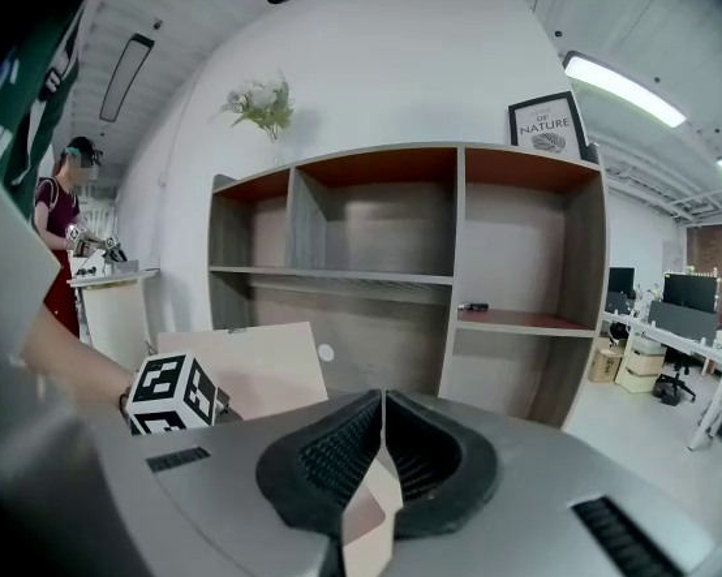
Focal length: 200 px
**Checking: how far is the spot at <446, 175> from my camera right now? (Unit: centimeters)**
34.5

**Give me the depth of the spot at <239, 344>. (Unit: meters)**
0.373

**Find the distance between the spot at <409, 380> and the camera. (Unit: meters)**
0.429

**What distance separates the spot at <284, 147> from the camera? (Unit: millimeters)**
538

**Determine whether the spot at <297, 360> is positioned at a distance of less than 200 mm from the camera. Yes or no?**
no

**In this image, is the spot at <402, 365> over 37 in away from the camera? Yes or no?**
no

